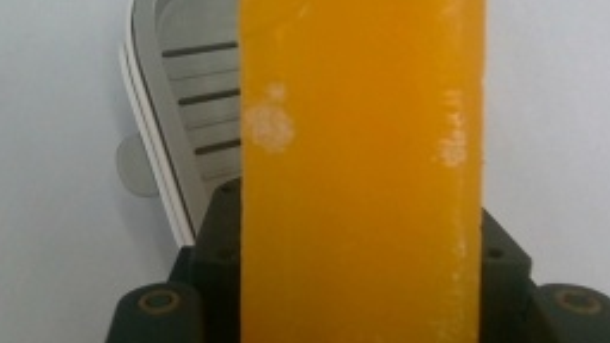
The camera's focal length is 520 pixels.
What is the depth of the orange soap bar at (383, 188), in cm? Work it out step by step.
True size: about 3.2 cm
Edges: (244, 188), (480, 188)
Size in pixels = 480 - 244 = 236 px
Distance from the camera = focal length * true size / size in pixels = 520 * 3.2 / 236 = 7.1 cm
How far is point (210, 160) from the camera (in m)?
0.151
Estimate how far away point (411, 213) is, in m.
0.068
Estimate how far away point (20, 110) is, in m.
0.192
